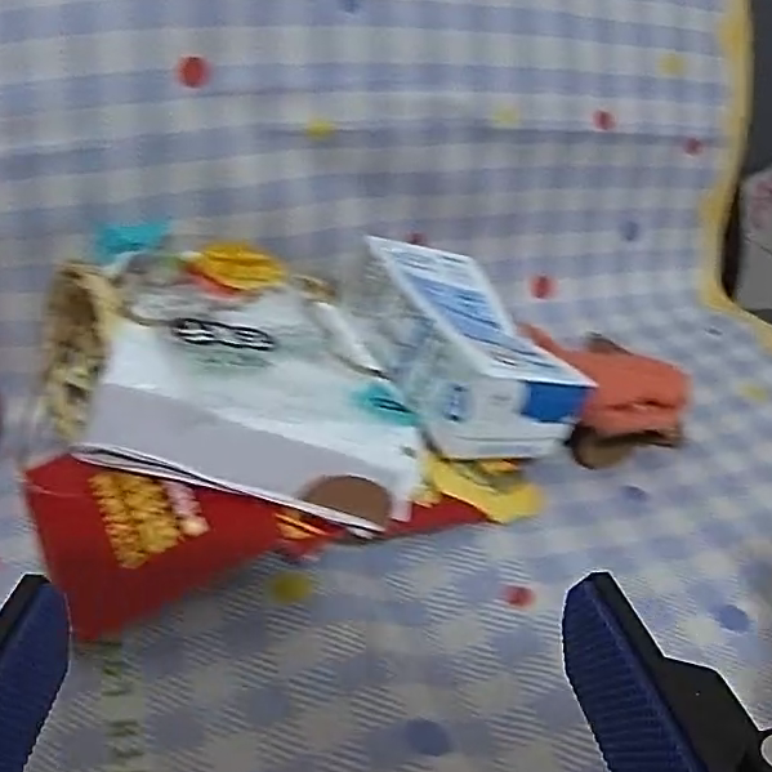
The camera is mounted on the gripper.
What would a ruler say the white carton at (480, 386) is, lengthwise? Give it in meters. I make the white carton at (480, 386) about 0.114 meters.
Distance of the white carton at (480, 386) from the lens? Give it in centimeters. Roughly 28.6 centimeters.
